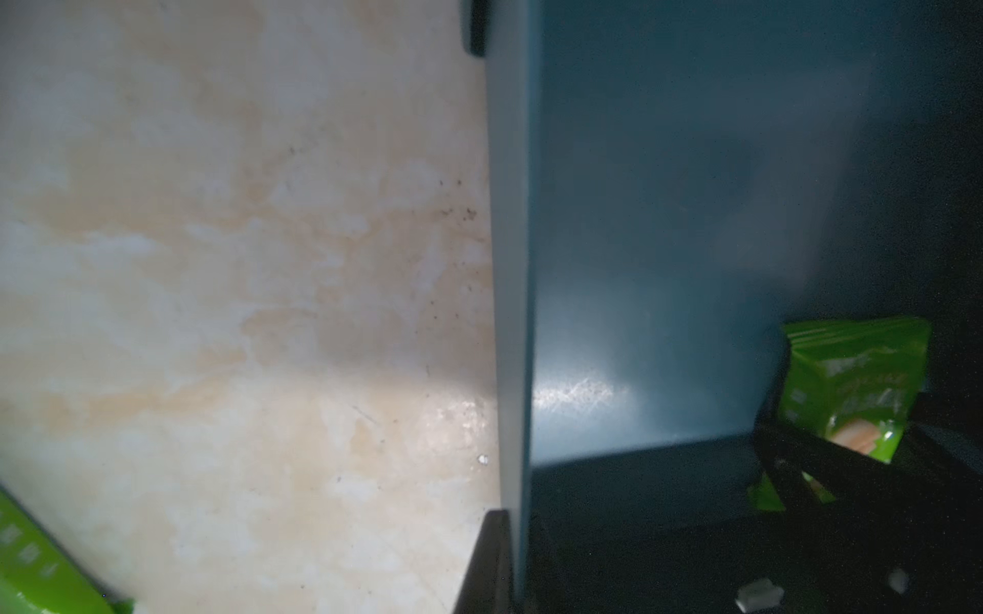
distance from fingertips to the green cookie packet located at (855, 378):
5 inches
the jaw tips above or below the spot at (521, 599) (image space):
above
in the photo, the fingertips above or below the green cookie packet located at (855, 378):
below
